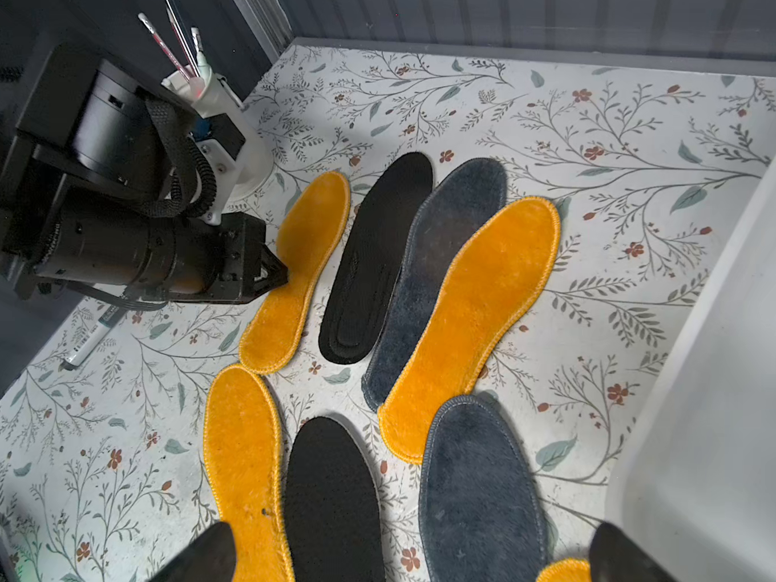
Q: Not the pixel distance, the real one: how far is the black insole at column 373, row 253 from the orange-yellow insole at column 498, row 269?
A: roughly 0.130 m
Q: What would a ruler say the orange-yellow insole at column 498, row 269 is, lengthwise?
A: My estimate is 0.234 m.
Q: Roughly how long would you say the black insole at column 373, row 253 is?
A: Maybe 0.233 m.
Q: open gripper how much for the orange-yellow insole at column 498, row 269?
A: 0.059 m wide.
